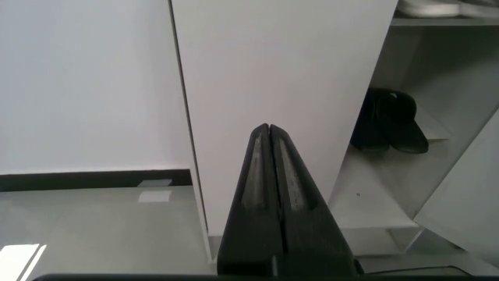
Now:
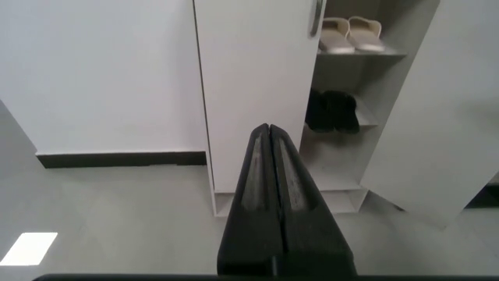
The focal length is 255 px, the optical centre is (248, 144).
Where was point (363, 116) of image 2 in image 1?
[425, 128]
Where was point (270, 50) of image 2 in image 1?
[306, 26]
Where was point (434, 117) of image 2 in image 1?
out of view
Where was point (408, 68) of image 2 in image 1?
out of view
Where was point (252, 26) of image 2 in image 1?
out of view
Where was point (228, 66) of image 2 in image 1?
[232, 55]
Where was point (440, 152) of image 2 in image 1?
out of view
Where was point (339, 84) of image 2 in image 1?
[380, 81]
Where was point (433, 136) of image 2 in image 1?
out of view
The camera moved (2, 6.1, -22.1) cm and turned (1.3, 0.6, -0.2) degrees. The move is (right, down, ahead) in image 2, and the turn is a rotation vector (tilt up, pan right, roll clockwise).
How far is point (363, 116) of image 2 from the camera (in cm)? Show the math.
In image 1: (425, 128)
Lens distortion: small
Corrected for the turn = (425, 128) rotated by (-1.3, -0.6, 0.2) degrees = (421, 135)
Parallax in x = 421 - 363 = 58 px
Pixels from centre = 421 - 248 = 173 px
Depth = (focal length · move right - pixels from centre · move ahead) / parallax = (255 · 2 - 173 · (-22.1)) / 58 = (510 - (-3823.3)) / 58 = 4333.3 / 58 = 74.7 cm
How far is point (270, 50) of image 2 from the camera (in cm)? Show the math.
In image 1: (306, 26)
Lens distortion: small
Corrected for the turn = (306, 26) rotated by (-1.3, -0.6, 0.2) degrees = (303, 33)
Parallax in x = 303 - 270 = 33 px
Pixels from centre = 303 - 248 = 55 px
Depth = (focal length · move right - pixels from centre · move ahead) / parallax = (255 · 2 - 55 · (-22.1)) / 33 = (510 - (-1215.5)) / 33 = 1725.5 / 33 = 52.3 cm
